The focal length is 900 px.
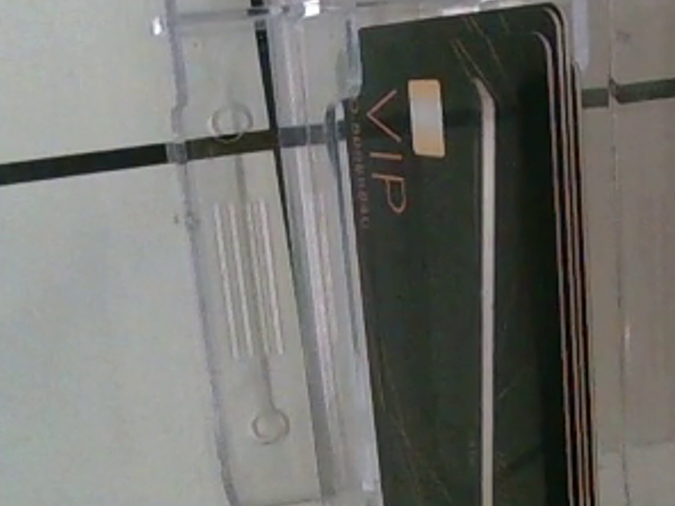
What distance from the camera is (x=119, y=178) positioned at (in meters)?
0.17

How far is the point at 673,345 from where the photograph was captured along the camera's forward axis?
0.19 metres

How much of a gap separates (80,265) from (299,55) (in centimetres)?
5.7

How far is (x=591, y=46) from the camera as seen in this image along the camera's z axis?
0.583 feet

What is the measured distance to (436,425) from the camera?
0.439 ft

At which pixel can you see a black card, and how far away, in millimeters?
[416, 381], 137 millimeters

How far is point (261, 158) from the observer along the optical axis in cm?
17.6

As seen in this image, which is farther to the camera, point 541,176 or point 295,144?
point 295,144

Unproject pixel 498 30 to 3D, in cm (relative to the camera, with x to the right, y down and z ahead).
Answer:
(2.0, -2.7, 10.9)

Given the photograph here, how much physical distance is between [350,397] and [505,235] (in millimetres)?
83

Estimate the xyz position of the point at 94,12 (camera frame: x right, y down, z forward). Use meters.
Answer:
(-0.043, -0.043, 0.169)

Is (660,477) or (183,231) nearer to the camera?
(183,231)

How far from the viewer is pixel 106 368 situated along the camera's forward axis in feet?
0.60

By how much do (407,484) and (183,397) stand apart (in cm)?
5.8

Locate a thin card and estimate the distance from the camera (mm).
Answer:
[482, 336], 120 mm

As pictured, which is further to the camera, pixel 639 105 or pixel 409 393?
pixel 639 105

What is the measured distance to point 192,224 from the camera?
177 mm

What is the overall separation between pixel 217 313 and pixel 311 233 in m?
0.02

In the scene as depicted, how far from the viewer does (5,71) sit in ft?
0.56
